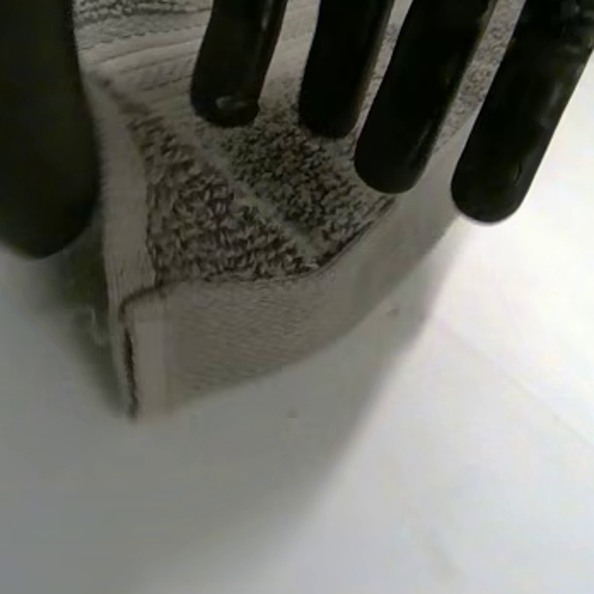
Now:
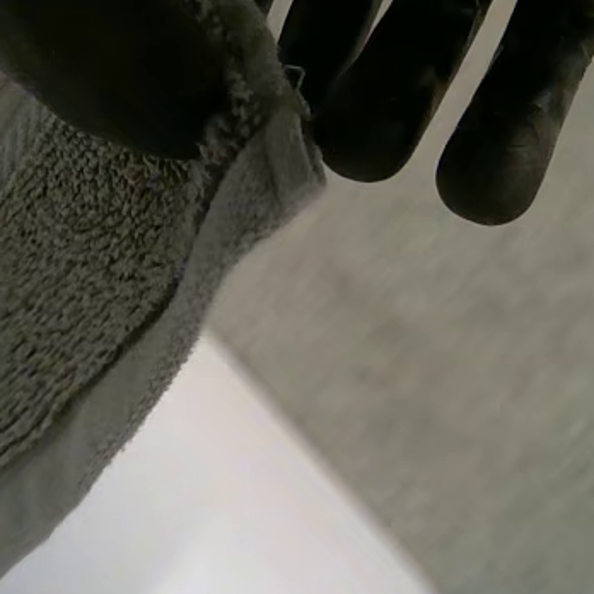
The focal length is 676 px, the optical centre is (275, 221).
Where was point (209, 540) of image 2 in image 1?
out of view
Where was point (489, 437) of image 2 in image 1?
out of view
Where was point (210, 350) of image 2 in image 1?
hidden
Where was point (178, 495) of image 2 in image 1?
out of view
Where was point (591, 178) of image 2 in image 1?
out of view
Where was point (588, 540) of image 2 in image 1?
out of view
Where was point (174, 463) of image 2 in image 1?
out of view
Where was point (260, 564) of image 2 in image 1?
out of view
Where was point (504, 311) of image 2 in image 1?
out of view
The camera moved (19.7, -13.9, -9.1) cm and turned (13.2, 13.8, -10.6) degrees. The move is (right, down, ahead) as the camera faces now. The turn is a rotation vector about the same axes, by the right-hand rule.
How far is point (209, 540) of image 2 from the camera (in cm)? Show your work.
Same point in image 1: out of view, so can't triangulate
Estimated depth: about 53.0 cm
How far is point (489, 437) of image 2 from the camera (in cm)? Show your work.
Same point in image 1: out of view, so can't triangulate
Estimated depth: about 68.5 cm
